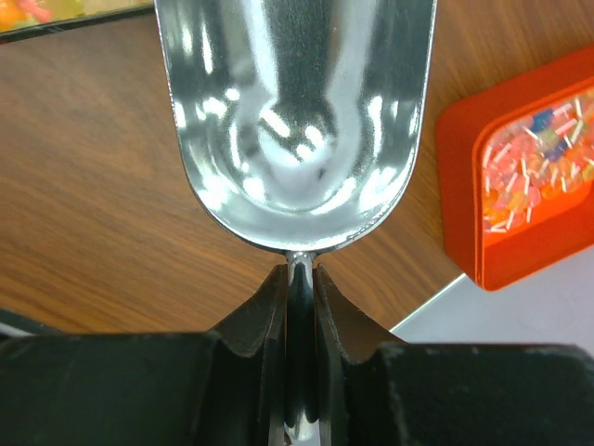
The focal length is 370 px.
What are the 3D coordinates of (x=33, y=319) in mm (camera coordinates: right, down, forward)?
(-229, 76, 305)

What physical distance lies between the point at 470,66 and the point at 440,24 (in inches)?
1.79

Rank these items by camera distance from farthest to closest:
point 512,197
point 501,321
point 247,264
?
point 501,321
point 512,197
point 247,264

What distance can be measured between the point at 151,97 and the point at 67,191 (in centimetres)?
9.3

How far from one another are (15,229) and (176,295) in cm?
13.2

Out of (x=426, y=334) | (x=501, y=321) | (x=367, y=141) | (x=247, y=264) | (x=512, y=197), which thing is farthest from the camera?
(x=426, y=334)

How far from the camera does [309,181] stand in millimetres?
98

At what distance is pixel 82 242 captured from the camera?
0.920 feet

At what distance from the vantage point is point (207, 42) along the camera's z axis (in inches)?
3.41

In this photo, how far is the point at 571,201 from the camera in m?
0.406

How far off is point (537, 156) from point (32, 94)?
0.407 metres

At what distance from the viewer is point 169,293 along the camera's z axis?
32.9cm

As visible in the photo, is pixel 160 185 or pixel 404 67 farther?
pixel 160 185

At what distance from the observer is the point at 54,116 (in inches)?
9.07

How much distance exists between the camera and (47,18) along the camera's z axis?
19.5cm

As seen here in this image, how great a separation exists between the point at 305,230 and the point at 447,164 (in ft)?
0.835

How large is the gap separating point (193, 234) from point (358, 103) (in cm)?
23.9

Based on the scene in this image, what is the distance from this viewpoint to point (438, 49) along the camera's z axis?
0.276m

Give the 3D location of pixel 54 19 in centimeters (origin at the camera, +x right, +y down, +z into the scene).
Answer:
(-13.6, -11.4, 19.6)

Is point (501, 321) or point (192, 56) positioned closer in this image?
point (192, 56)

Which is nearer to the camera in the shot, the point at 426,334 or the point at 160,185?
the point at 160,185

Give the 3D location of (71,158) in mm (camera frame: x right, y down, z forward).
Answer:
(-159, -48, 247)

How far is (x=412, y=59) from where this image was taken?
0.088 m
